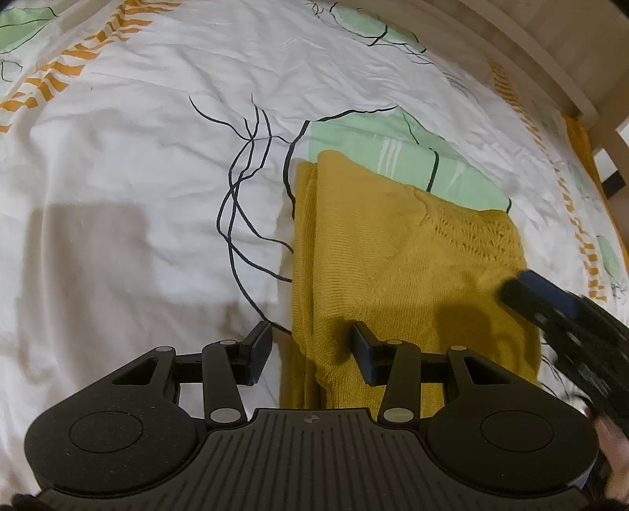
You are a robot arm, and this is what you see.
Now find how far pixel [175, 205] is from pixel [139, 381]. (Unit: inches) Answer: Roughly 4.2 inches in a straight line.
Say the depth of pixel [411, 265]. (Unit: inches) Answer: I'd estimate 6.5 inches.
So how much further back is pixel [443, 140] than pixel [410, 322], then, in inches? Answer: 5.7 inches more distance.
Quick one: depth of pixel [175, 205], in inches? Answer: Looks like 6.0 inches.
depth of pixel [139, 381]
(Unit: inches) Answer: 3.0 inches.
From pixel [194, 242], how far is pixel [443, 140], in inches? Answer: Around 11.4 inches, point to point.
